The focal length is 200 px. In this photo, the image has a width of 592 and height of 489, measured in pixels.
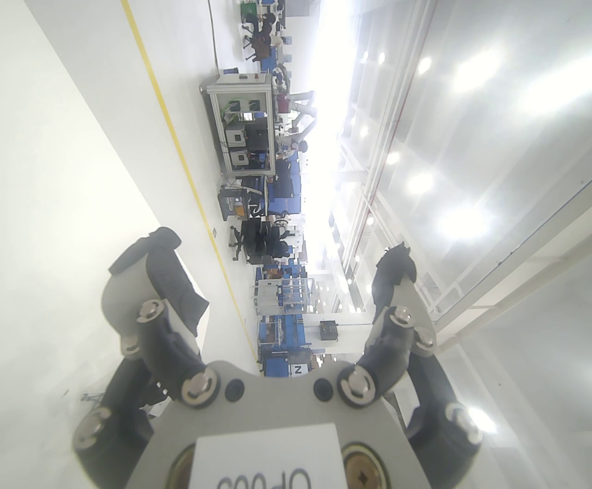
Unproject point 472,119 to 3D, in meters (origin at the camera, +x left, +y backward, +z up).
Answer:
(-3.533, -3.882, 2.317)

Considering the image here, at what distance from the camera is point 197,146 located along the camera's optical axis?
8.276 ft

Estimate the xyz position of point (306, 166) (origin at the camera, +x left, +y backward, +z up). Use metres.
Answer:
(-0.658, -6.266, 2.340)

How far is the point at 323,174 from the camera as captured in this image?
6632mm

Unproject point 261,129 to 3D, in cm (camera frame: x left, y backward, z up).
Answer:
(37.6, -326.2, 179.5)

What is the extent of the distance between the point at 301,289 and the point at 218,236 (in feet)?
14.411

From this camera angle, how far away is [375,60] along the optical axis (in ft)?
18.222

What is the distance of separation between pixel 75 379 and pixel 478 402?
6883 mm

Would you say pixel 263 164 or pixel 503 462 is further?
pixel 503 462

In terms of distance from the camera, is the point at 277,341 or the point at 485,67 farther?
the point at 277,341

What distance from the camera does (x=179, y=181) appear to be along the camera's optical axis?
209.1 centimetres

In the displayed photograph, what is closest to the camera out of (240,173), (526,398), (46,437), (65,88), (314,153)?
(46,437)

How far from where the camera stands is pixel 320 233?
7411 mm

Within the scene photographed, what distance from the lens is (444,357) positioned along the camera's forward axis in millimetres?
5294

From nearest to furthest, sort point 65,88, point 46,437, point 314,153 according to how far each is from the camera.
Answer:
point 46,437 → point 65,88 → point 314,153

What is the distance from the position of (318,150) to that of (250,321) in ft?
17.528

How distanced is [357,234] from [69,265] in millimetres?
7977

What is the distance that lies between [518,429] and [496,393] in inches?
22.13

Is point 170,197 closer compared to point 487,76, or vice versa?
point 170,197

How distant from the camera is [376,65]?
5.586 meters

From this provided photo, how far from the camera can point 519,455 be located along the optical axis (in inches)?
143.28

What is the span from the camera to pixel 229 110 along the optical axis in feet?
9.467

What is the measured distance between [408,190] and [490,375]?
14.662 ft
